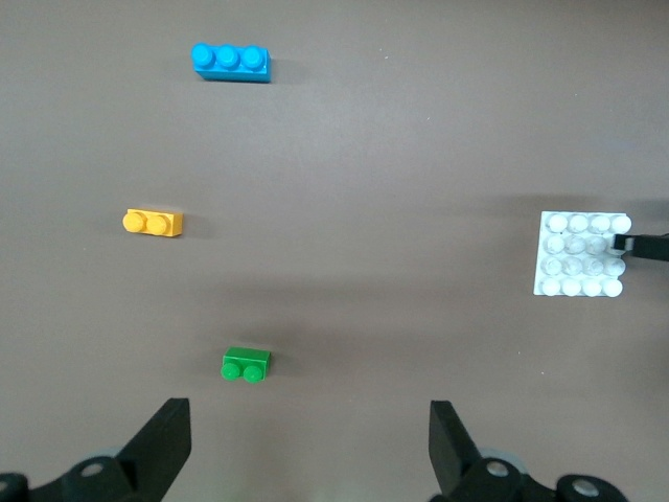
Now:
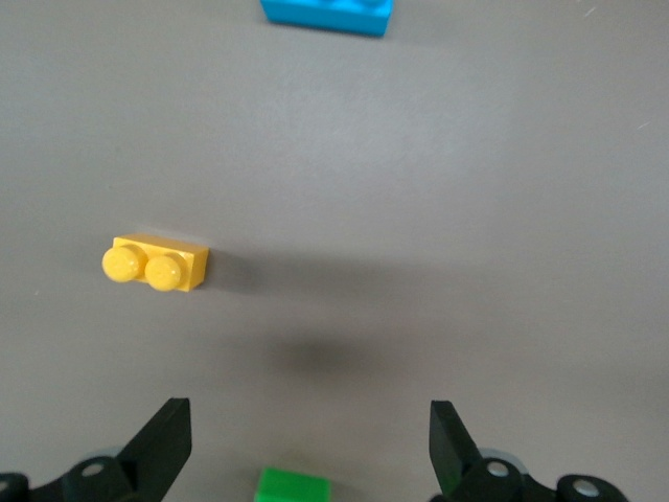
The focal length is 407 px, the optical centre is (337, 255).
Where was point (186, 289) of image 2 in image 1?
[170, 233]
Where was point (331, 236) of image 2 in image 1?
[254, 200]
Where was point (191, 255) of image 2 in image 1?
[172, 215]
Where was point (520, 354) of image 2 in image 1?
[376, 262]
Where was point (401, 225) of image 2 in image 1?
[294, 189]
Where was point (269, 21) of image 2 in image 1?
[203, 79]
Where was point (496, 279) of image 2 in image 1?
[355, 217]
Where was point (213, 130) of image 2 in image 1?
[179, 144]
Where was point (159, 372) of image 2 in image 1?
[160, 291]
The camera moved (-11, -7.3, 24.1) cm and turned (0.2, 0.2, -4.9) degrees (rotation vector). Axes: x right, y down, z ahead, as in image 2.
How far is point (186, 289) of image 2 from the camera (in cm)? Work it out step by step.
Match in image 1: (170, 233)
Lens distortion: small
Corrected for the turn = (170, 233) rotated by (-0.2, -0.2, 4.9) degrees = (171, 220)
Parallax in y = 220 − 289 = -69 px
Pixels from centre = 220 − 255 = -35 px
Depth = (focal length × move down − pixels from centre × move ahead) / parallax = (407 × (-7.3) − (-35) × 24.1) / (-69) = (-2971.1 − (-843.5)) / (-69) = -2127.6 / (-69) = 30.8 cm
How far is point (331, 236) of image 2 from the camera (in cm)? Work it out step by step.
Match in image 1: (254, 200)
Lens distortion: small
Corrected for the turn = (254, 200) rotated by (-0.2, -0.2, 4.9) degrees = (258, 194)
Parallax in x = 258 − 331 = -73 px
Pixels from centre = 258 − 337 = -79 px
Depth = (focal length × move right − pixels from centre × move ahead) / parallax = (407 × (-11) − (-79) × 24.1) / (-73) = (-4477 − (-1903.9)) / (-73) = -2573.1 / (-73) = 35.2 cm
